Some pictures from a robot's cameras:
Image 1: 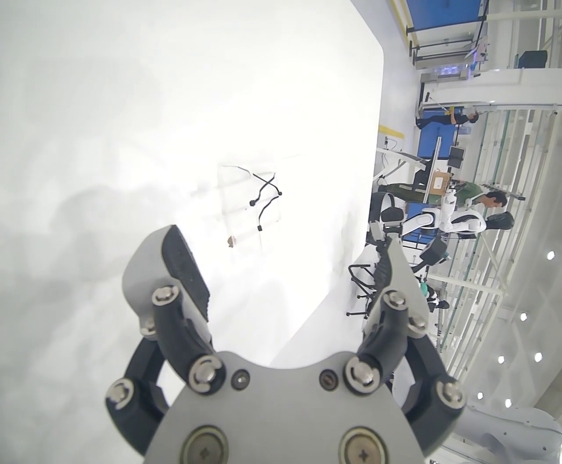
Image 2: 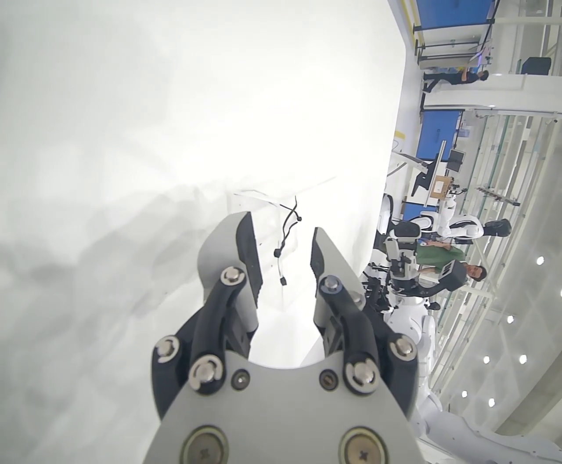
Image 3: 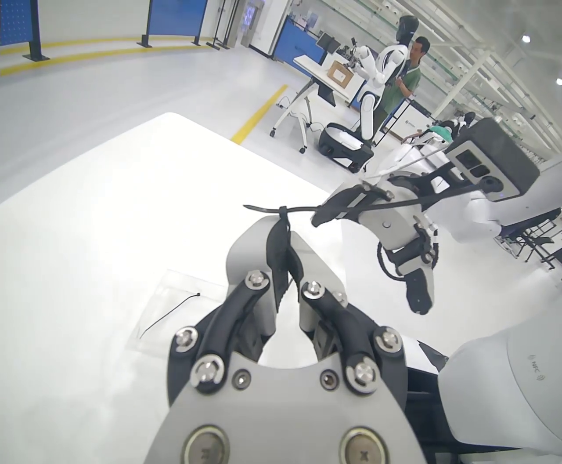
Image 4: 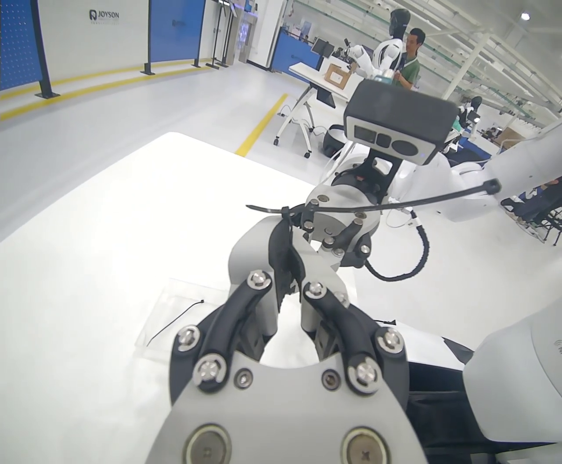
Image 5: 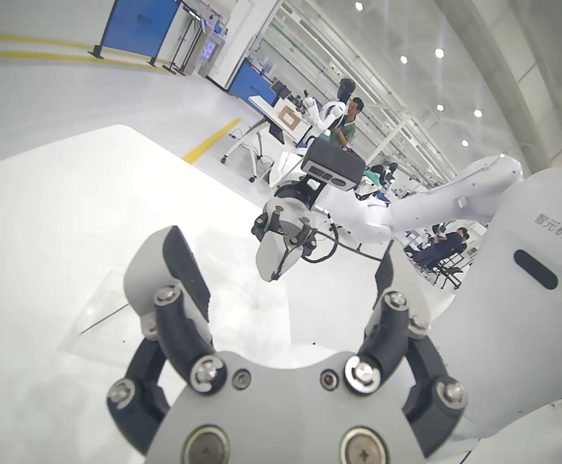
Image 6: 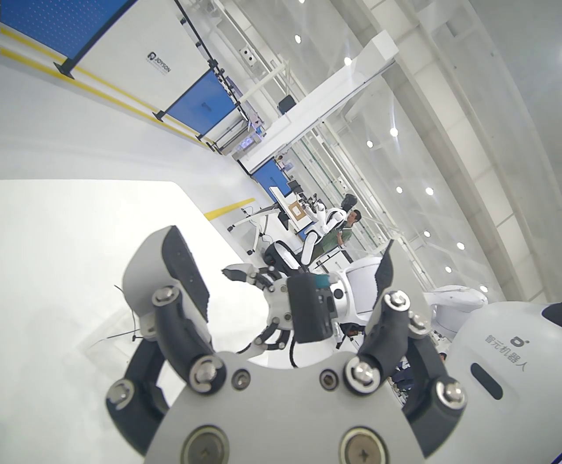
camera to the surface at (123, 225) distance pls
About 42.5 centimetres.
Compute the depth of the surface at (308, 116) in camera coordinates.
That's 417.1 centimetres.
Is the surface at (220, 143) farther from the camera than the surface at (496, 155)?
Yep
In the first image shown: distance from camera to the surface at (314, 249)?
That's 40.7 centimetres.
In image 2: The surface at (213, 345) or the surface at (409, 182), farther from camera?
The surface at (409, 182), it's more distant.
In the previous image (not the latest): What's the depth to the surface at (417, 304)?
It's roughly 8.4 centimetres from the lens.
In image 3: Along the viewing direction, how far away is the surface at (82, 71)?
It's about 156.8 centimetres away.
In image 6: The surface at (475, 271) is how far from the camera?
It's roughly 484.3 centimetres from the lens.
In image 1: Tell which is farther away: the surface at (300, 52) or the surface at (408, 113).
Farther: the surface at (408, 113)
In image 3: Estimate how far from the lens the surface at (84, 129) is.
Approximately 123.6 centimetres.
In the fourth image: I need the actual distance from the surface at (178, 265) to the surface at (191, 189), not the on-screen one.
About 21.2 centimetres apart.
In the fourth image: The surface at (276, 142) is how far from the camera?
Close to 234.3 centimetres.
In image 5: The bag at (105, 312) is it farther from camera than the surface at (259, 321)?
Nope
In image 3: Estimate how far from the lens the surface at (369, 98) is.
216.9 centimetres or so.
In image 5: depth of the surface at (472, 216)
It's about 43.8 centimetres away.
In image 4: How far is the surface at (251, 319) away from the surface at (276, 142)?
I get 248.3 centimetres.
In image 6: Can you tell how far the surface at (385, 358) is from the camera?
Its depth is about 6.5 centimetres.
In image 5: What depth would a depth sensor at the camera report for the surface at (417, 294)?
About 8.8 centimetres.
